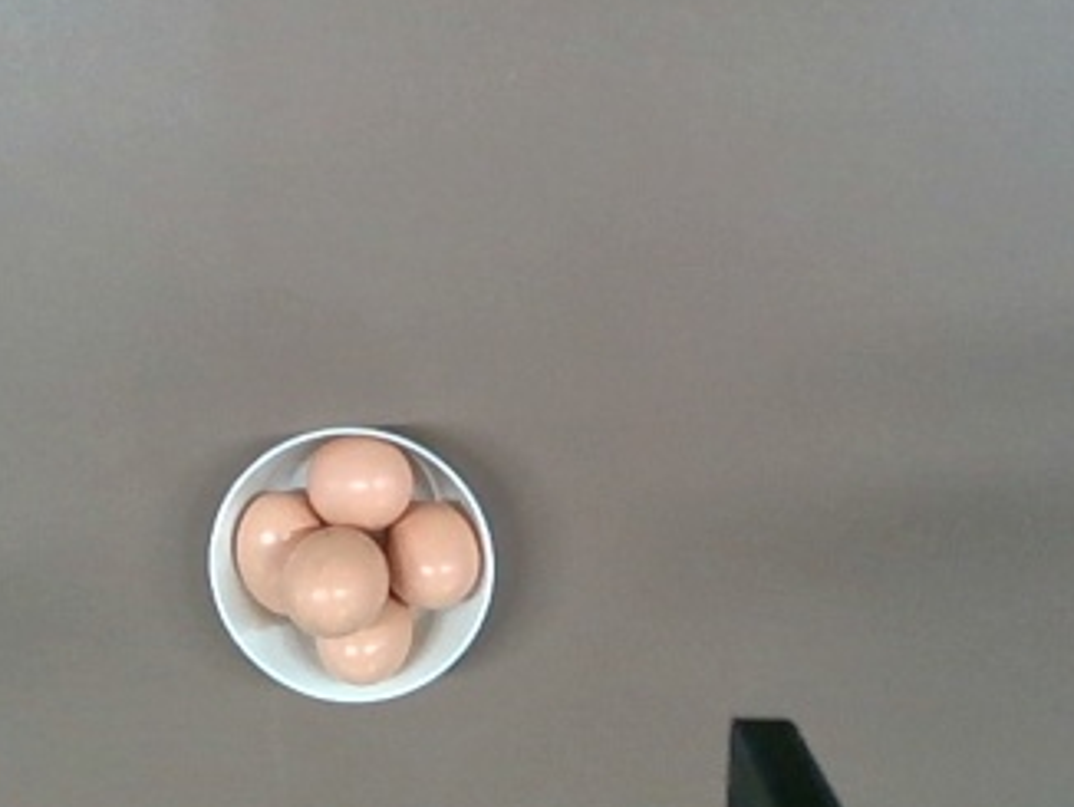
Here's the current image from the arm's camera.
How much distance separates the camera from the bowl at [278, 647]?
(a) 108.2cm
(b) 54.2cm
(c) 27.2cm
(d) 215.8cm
b
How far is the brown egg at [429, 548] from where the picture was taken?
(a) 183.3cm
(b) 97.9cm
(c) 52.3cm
c
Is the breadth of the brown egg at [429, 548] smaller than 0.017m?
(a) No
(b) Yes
a
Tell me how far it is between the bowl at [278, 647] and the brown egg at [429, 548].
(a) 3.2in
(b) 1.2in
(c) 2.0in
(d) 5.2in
a
